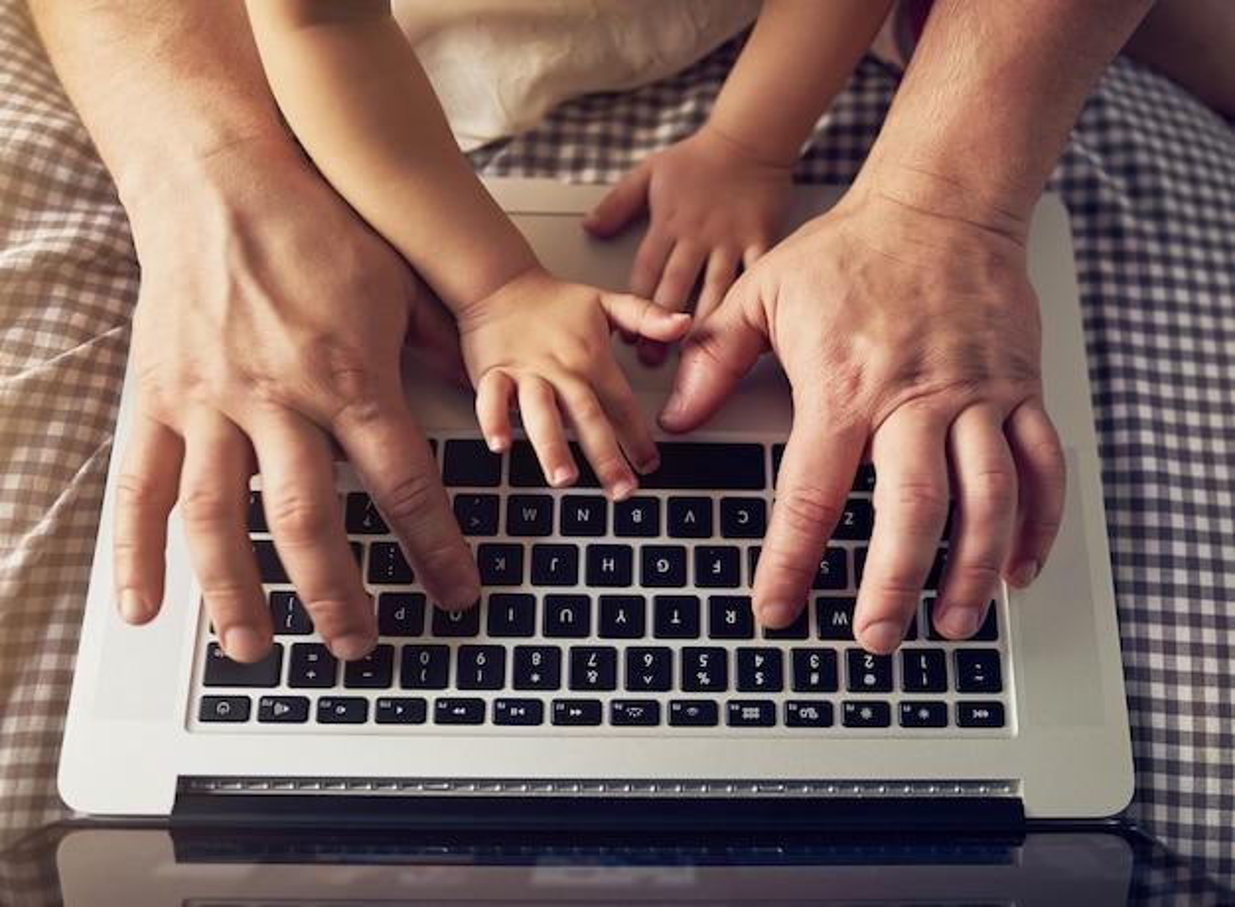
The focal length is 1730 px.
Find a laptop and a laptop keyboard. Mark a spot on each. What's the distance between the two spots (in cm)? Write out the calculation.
Laptop: at (628, 645), depth ≈ 59.4 cm
Laptop keyboard: at (606, 622), depth ≈ 59.6 cm
Offset across the image ≈ 1.1 cm
Depth offset = 59.6 − 59.4 = 0.2 cm
Straight-line distance = √(offset across the image² + depth offset²) = √(1.1² + 0.2²) = 1.1 cm
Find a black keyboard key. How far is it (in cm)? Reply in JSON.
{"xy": [709, 468], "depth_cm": 61.6}
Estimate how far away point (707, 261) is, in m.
0.665
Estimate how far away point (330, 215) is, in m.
0.618
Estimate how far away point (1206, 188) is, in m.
0.713
